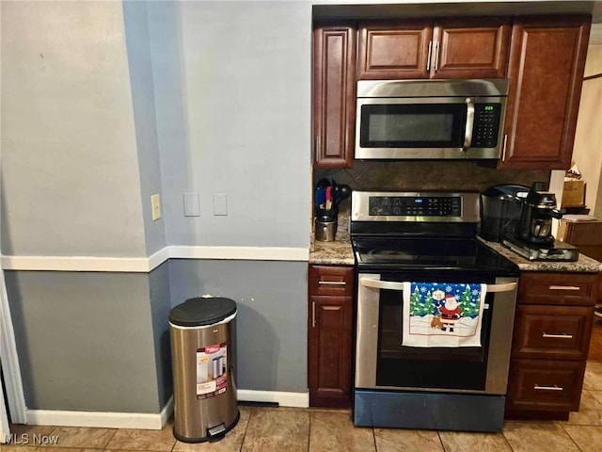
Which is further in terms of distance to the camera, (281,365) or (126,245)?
(281,365)

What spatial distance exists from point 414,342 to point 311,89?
4.40ft

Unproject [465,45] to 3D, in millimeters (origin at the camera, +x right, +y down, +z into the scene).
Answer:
(825, -906, 1927)

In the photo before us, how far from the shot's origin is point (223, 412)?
1910 millimetres

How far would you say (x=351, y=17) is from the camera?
1920 mm

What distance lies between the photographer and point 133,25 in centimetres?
162

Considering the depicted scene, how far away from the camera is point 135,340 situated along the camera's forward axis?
73.8 inches

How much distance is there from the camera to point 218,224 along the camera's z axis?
196 cm

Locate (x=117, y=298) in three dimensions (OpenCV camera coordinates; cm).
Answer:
(-88, 34, 183)

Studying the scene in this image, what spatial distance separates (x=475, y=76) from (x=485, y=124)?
0.25m

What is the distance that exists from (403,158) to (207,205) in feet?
3.47

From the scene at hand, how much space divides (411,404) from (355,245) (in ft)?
2.83

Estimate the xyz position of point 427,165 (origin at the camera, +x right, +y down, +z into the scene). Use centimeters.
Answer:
(78, -37, 237)

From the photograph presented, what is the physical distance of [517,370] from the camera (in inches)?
75.9

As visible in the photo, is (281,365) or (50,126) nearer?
(50,126)

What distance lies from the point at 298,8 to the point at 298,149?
24.4 inches

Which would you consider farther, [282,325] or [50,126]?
[282,325]

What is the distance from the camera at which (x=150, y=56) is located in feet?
5.87

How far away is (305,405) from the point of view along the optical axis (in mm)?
2119

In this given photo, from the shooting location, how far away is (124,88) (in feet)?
5.30

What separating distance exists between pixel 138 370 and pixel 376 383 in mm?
1191
